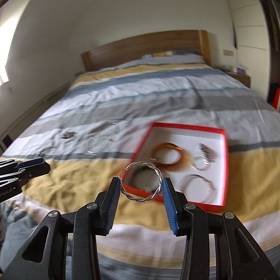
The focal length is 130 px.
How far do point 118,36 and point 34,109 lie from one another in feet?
5.062

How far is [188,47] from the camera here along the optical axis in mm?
1389

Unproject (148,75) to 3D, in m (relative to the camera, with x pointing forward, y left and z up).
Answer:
(1.060, -0.072, 0.560)

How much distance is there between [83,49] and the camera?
160.7 cm

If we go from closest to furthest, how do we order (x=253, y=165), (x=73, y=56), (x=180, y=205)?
(x=180, y=205)
(x=253, y=165)
(x=73, y=56)

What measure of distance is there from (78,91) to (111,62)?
2.652 ft

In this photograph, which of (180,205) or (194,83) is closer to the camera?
(180,205)

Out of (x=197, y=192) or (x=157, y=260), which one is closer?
(x=157, y=260)

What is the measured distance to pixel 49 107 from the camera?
163.6cm

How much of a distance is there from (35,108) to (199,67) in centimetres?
205.1

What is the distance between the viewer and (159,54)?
1.477m

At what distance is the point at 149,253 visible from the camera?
0.491ft

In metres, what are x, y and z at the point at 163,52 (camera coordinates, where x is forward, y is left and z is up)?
(1.495, -0.310, 1.195)

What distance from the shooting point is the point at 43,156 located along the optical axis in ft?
1.434

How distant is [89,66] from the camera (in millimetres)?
1763

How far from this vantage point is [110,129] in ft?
1.552

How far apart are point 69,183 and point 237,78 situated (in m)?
1.899
